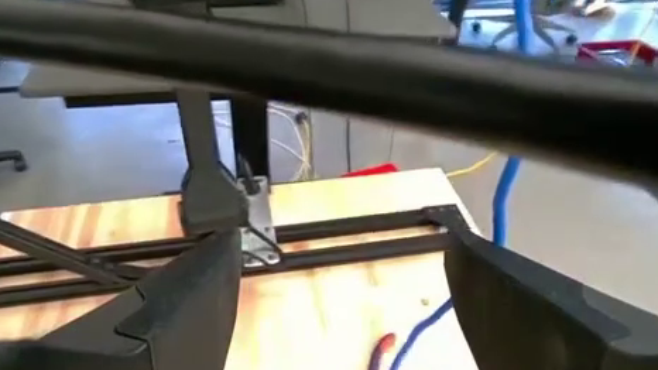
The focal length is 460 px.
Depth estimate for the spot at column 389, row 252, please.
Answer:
0.686 metres.
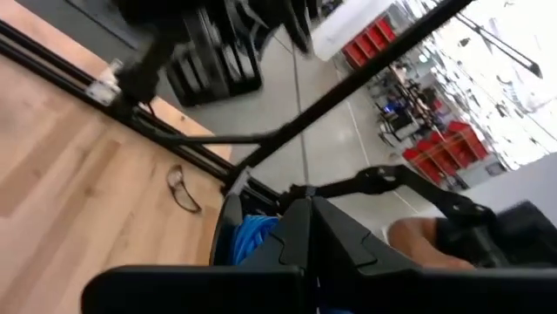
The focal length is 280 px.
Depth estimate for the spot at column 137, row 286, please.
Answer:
0.036 metres.
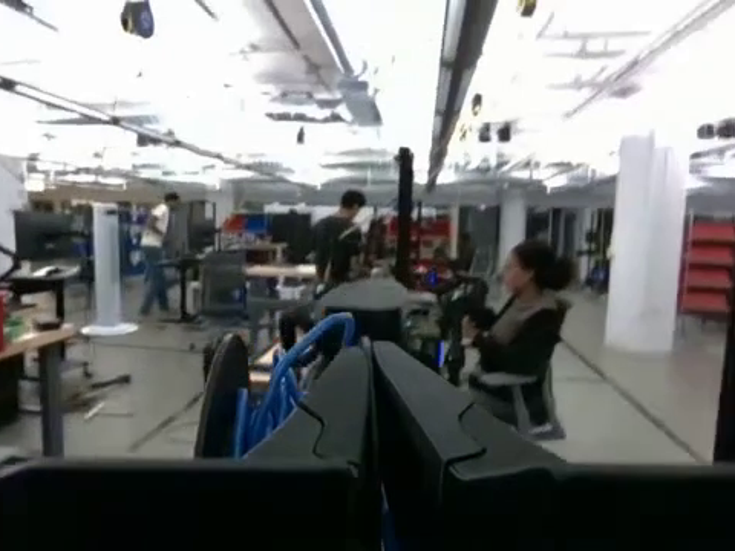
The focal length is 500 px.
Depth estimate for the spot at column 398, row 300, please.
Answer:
0.331 metres.
